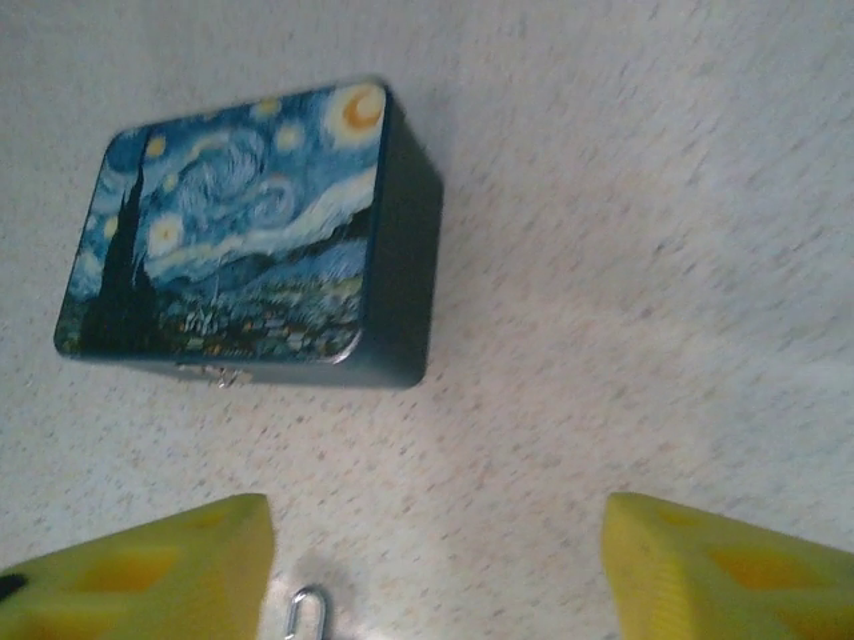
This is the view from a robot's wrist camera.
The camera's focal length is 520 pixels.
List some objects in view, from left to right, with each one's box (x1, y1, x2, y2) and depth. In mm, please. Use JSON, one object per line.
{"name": "blue metal tin box", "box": [55, 81, 443, 387], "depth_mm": 218}
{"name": "silver padlock", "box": [284, 585, 330, 640], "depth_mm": 250}

